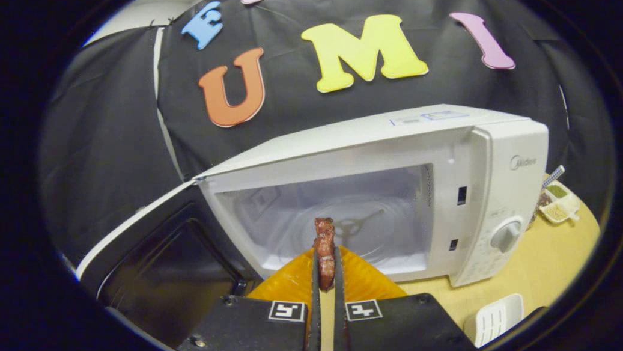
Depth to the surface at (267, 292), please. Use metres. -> 0.079
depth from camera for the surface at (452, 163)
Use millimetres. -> 134
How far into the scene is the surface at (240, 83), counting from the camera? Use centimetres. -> 55.9
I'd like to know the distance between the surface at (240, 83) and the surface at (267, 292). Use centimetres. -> 67.9
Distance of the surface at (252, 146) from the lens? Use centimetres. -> 63.2
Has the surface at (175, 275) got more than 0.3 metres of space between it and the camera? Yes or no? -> no
